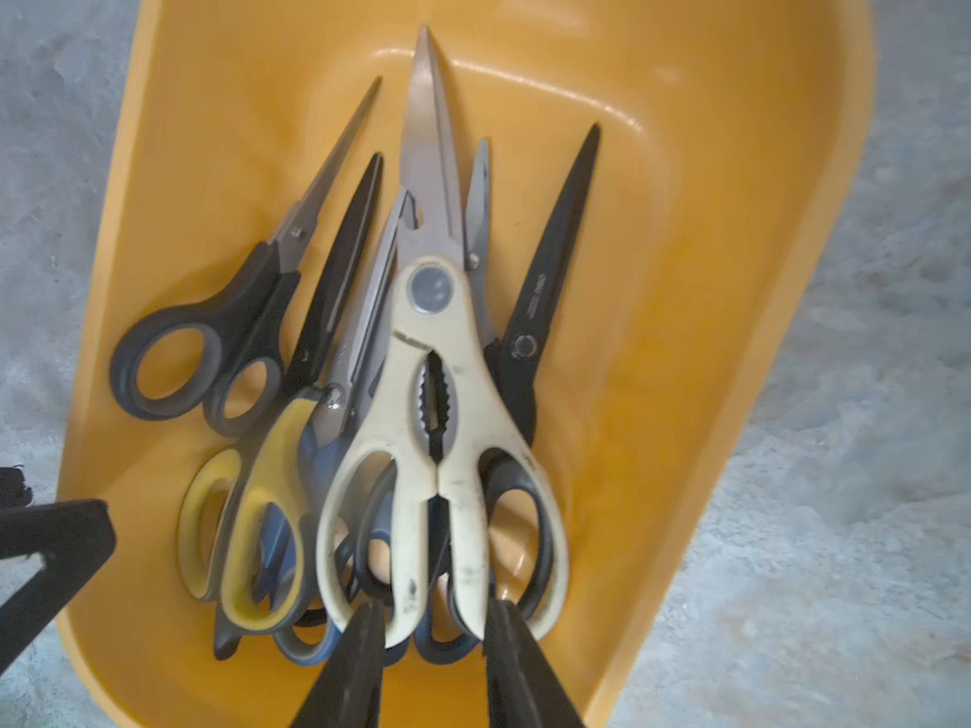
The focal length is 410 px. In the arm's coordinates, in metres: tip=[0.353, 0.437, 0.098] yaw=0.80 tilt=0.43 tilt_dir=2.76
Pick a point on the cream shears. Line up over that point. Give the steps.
Cream shears: pixel (437, 390)
Spot straight below the gripper: (461, 534)
Offset right in the picture ≈ -0.009 m
Offset up in the picture ≈ 0.043 m
Picture right, in the arm's axes = (cos(yaw), sin(yaw)) = (cos(0.80), sin(0.80)) = (0.697, 0.717)
Picture up, in the arm's axes = (-sin(yaw), cos(yaw)) = (-0.717, 0.697)
Move = offset right × picture right + offset up × picture up = -0.009 × (0.697, 0.717) + 0.043 × (-0.717, 0.697) = (-0.037, 0.024) m
Goal = tip + move = (0.353, 0.437) + (-0.037, 0.024) = (0.316, 0.461) m
Length of the move = √((-0.037)² + 0.024²) = 0.044 m
Lined up to begin with (within 0.02 m)? 0.044 ≥ 0.02, so no
